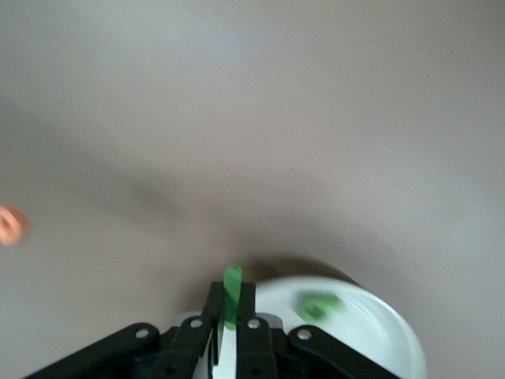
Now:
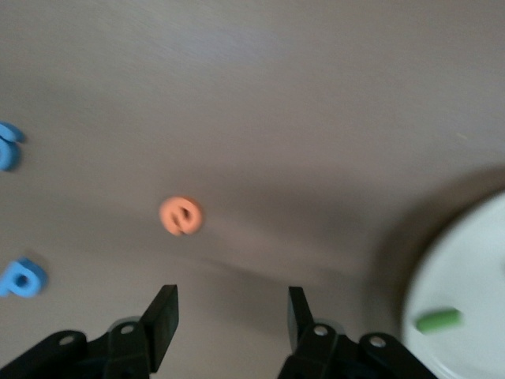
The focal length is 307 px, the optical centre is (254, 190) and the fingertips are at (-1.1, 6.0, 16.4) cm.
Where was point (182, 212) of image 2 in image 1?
[2, 222]
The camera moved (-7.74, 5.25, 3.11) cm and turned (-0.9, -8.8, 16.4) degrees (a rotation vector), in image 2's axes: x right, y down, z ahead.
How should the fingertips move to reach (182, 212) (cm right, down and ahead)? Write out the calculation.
Same point in image 1: (2, 222)
Lens distortion: small
With the camera's turn undone = (2, 222) rotated by (0.9, 8.8, -16.4) degrees = (89, 271)
Shift in x = 89 - 182 = -93 px
Pixels from centre = 89 - 254 = -165 px
Depth = (focal length * move right - pixels from centre * move ahead) / shift = (307 * (-7.74) - (-165) * 3.11) / (-93) = (-2376.18 - (-513.15)) / (-93) = -1863.03 / (-93) = 20.0 cm
Right of the camera = (x - centre x) * depth / focal length = (182 - 254) * 20.0 / 307 = -4.7 cm
Down from the camera = (y - centre y) * depth / focal length = (212 - 190) * 20.0 / 307 = 1.4 cm
From the fingertips = (right, down, depth) - fingertips = (-4.7, 1.4, 20.0) - (-1.1, 6.0, 16.4) = (-3.6, -4.6, 3.6) cm
Would the fingertips close on that exact spot? no
